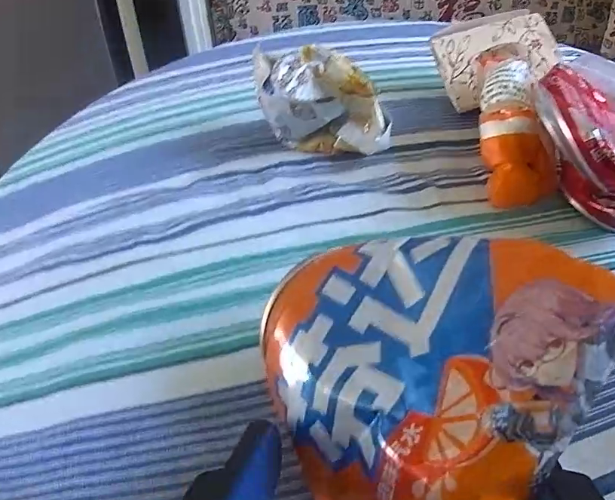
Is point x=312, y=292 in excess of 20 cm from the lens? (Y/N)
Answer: N
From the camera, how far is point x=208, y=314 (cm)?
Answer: 16.1 cm
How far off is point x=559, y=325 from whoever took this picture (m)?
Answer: 0.079 m
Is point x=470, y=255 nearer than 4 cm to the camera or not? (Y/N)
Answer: N
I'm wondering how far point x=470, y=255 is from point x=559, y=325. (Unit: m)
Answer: 0.026 m
